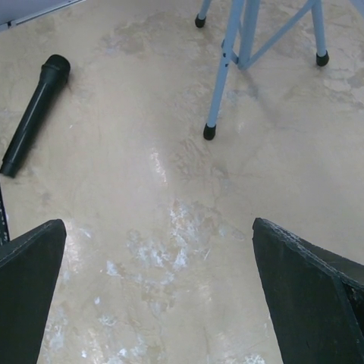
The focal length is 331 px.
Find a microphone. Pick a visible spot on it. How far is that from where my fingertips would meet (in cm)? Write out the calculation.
Where the fingertips would meet: at (156, 245), depth: about 14.8 cm
Microphone: at (33, 114), depth: about 55.7 cm
Ahead = object depth - fingertip depth = 55.7 - 14.8 = 40.9 cm
Right of the fingertips: about -21.2 cm
Down from the fingertips: about -14.9 cm
Straight-line distance = sqrt(ahead^2 + right^2 + down^2) = sqrt(40.9^2 + (-21.2)^2 + (-14.9)^2) = 48.4 cm
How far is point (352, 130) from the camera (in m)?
0.51
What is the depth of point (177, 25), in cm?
62.9
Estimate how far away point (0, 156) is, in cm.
57.1
